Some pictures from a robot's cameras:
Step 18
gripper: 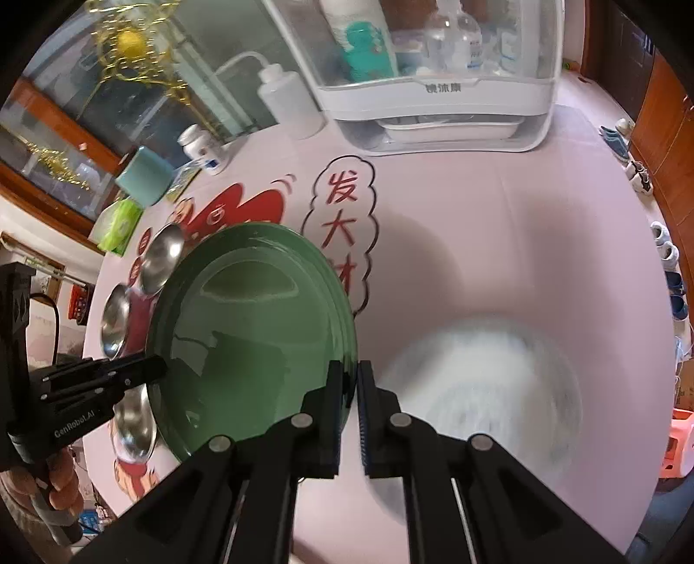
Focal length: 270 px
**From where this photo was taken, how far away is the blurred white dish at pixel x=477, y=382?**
The blurred white dish at pixel x=477, y=382 appears at a camera distance of 183 millimeters.

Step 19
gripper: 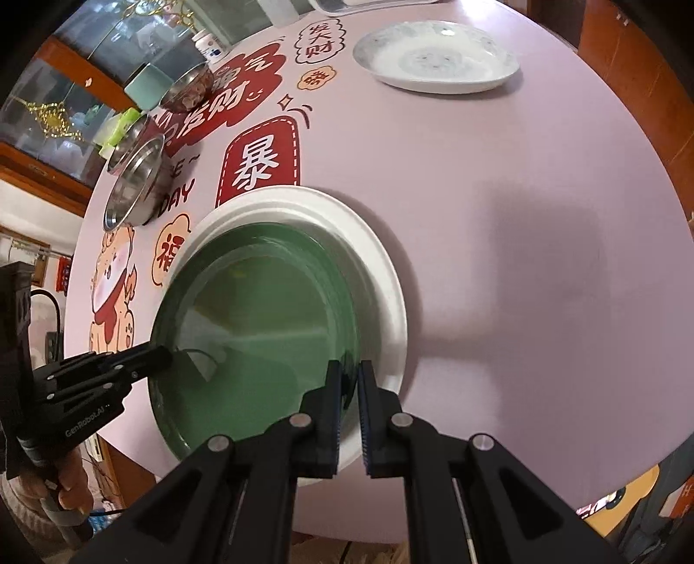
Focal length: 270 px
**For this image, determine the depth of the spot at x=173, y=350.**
From where the picture was taken, the spot at x=173, y=350 is about 176 millimeters away.

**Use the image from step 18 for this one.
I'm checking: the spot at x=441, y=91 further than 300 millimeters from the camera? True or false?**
False.

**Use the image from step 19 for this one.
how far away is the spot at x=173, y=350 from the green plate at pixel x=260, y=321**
The distance of the green plate at pixel x=260, y=321 from the spot at x=173, y=350 is about 90 millimeters.

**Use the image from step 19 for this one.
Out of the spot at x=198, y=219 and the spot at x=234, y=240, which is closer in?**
Looking at the spot at x=198, y=219 and the spot at x=234, y=240, the camera sits closer to the spot at x=234, y=240.

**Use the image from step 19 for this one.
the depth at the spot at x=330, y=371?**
The depth of the spot at x=330, y=371 is 106 millimeters.

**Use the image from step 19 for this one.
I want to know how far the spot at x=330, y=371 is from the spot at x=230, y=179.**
The direct distance between the spot at x=330, y=371 and the spot at x=230, y=179 works out to 229 millimeters.

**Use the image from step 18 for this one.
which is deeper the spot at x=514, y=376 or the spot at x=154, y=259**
Between the spot at x=514, y=376 and the spot at x=154, y=259, the greater distance from the camera belongs to the spot at x=154, y=259.

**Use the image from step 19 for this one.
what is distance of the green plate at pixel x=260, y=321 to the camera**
Along the camera's viewing axis, the green plate at pixel x=260, y=321 is 160 millimeters out.

